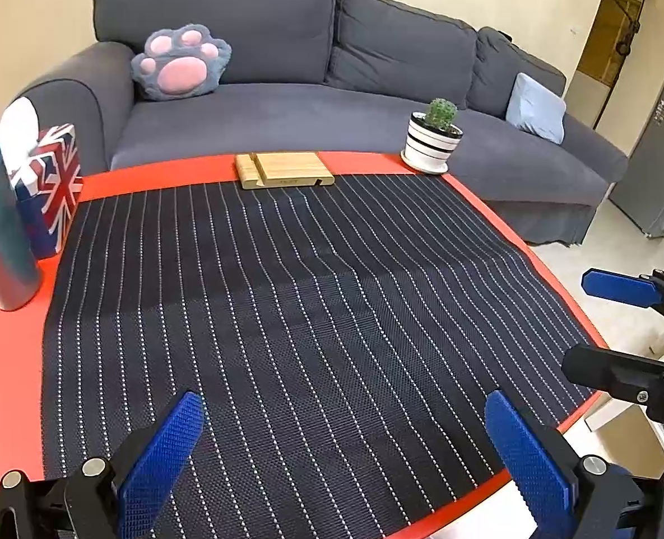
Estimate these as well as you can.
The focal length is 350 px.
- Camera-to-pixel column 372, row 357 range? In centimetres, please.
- Pixel column 372, row 357 sits about 28.0cm away.
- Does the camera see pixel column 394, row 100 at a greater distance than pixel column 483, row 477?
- Yes.
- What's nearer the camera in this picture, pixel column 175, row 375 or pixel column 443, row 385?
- Pixel column 175, row 375 is nearer the lens.
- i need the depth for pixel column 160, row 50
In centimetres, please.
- It's 71.2cm away.
